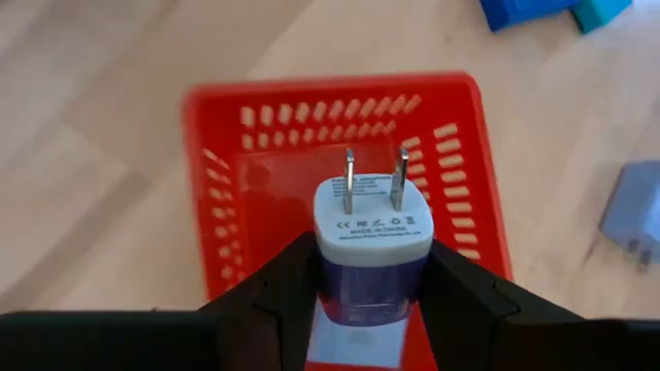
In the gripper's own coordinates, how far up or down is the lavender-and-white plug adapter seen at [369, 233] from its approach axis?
up: 18 mm
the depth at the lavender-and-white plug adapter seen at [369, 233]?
81 mm
